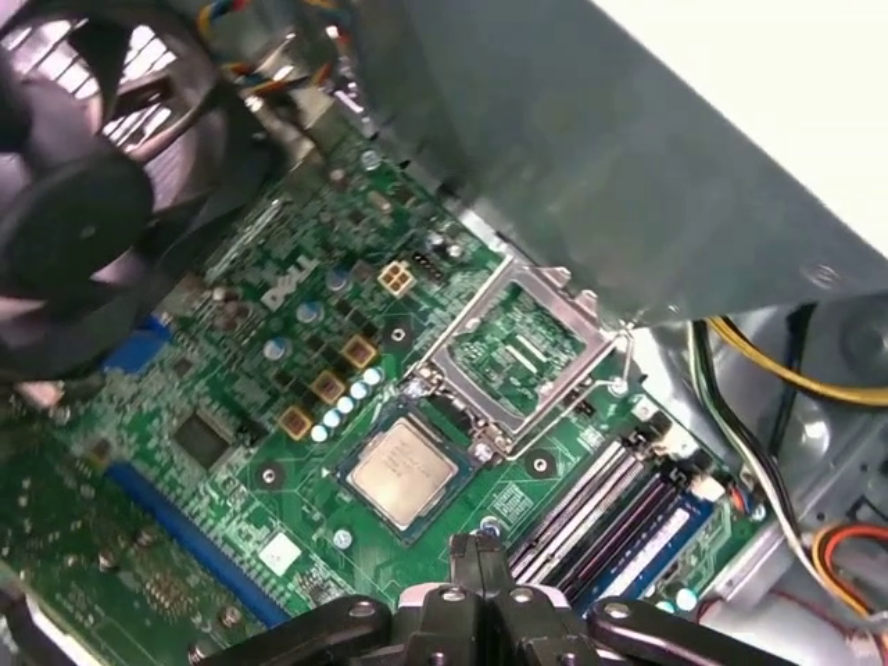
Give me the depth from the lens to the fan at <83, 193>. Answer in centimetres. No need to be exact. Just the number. 11
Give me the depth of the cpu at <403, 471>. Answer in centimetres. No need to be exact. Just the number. 21
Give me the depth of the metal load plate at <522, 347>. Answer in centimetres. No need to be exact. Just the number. 22
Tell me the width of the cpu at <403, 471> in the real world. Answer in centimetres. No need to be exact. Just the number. 4
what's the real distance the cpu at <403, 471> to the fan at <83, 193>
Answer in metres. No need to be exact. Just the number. 0.14
